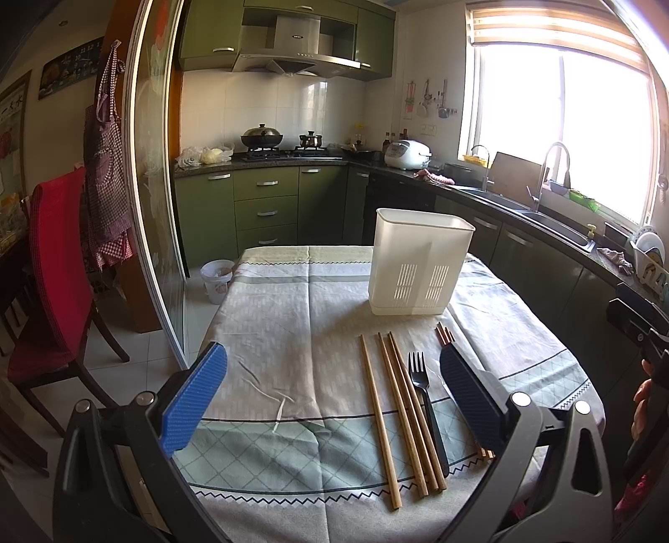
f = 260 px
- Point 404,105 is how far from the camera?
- Depth: 1826 millimeters.
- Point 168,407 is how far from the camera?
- Depth: 62 millimeters.
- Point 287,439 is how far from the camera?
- Depth: 216 millimeters.
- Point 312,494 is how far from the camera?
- Depth: 168 millimeters.
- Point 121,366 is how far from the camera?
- Depth: 944 millimeters.
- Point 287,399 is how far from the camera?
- Depth: 263 millimeters.
